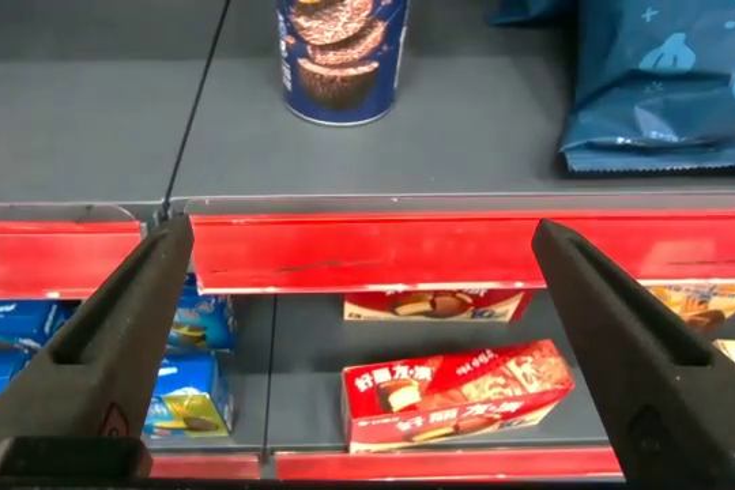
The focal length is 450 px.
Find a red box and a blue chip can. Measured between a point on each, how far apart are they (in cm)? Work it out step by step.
Red box: pixel (459, 395), depth ~ 46.7 cm
Blue chip can: pixel (339, 55), depth ~ 21.7 cm
Offset across the image ~ 28.3 cm
Depth offset = 46.7 - 21.7 = 25.0 cm
Straight-line distance = sqrt(offset across the image**2 + depth offset**2) = sqrt(28.3**2 + 25.0**2) = 37.8 cm
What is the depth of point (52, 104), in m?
0.248
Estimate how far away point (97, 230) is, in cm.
21.0
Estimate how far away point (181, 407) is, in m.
0.478
